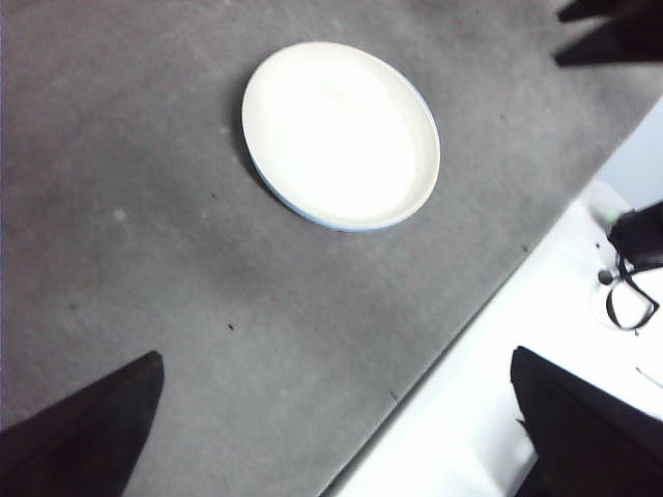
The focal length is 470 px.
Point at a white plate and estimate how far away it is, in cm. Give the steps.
Position in the image: (342, 132)
Opposite edges: (265, 61), (414, 210)
Size in pixels = √((414 - 265)² + (210 - 61)²) = 211 px
Physical size ≈ 20.1 cm
Distance from the camera = focal length × physical size / size in pixels = 470 × 20.1 / 211 = 44.8 cm
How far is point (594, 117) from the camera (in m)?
0.597
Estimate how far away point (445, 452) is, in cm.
42.6
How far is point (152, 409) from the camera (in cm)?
11.7
